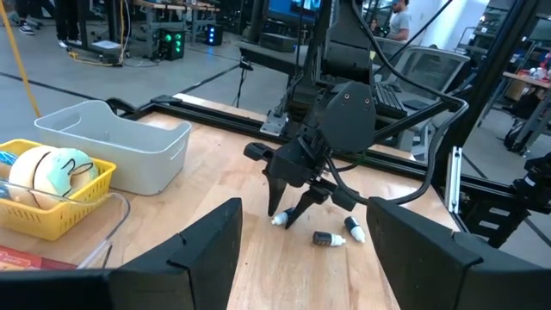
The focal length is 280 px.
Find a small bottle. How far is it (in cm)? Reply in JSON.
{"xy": [350, 223], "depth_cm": 45.8}
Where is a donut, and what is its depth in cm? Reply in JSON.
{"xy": [67, 169], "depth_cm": 33.0}
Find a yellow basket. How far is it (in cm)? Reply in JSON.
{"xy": [45, 224], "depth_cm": 31.1}
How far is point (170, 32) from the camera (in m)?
4.346
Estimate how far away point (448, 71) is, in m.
1.607
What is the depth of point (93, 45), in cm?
359.9
